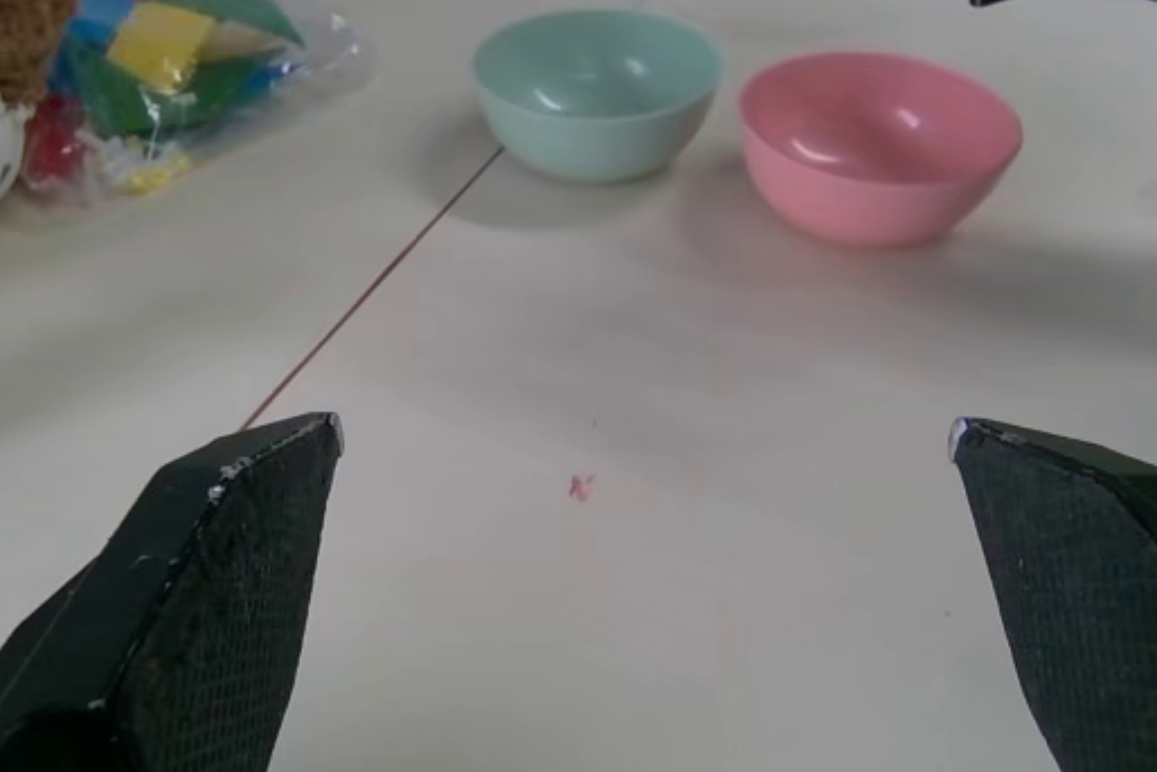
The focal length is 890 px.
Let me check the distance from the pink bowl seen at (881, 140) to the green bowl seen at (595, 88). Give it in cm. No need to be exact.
15 cm.
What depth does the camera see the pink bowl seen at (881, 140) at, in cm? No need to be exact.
44 cm.
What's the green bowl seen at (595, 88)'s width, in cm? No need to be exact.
11 cm.
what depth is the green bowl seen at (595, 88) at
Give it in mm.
467 mm.
